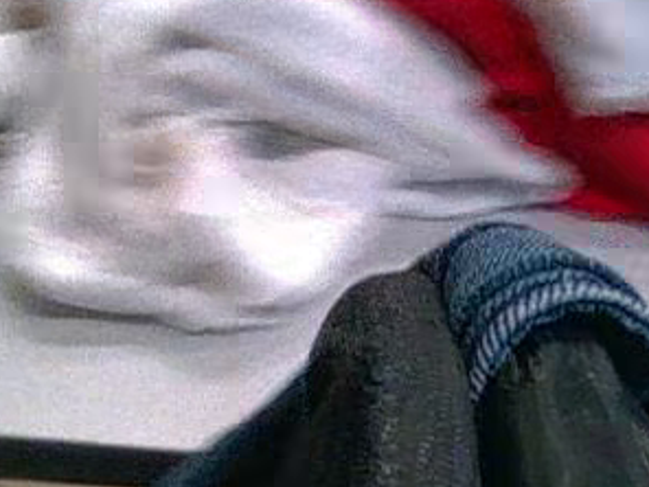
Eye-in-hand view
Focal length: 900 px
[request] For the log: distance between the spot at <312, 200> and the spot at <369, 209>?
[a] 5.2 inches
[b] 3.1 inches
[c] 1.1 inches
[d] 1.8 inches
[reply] c
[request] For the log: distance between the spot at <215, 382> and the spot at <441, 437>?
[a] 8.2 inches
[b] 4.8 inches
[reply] a
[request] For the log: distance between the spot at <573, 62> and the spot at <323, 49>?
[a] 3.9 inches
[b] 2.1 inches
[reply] a
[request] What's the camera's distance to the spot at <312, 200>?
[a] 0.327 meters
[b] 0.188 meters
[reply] a
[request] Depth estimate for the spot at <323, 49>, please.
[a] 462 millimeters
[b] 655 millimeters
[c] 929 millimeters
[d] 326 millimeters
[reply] d
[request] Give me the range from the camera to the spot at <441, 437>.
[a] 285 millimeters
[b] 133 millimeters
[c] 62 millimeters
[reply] c
